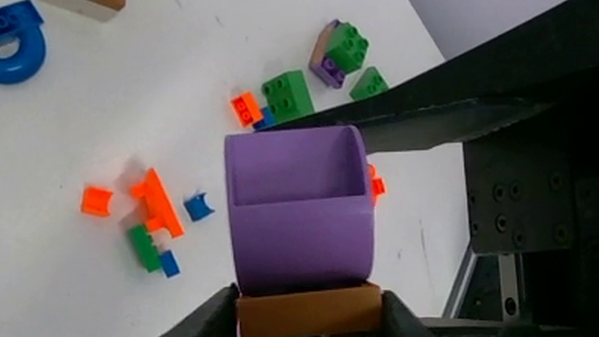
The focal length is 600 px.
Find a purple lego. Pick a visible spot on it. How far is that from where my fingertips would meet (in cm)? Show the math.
Where the fingertips would meet: pixel (304, 299), depth: about 14.9 cm
Purple lego: pixel (297, 182), depth: about 13.6 cm
Forward = object depth - fingertip depth = 13.6 - 14.9 = -1.3 cm
Right of the fingertips: about -0.1 cm
Down from the fingertips: about -2.8 cm
Total distance = sqrt(forward^2 + right^2 + down^2) = sqrt((-1.3)^2 + (-0.1)^2 + (-2.8)^2) = 3.1 cm
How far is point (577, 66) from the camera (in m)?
0.136
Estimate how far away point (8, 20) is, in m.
0.338
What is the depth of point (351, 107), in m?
0.160
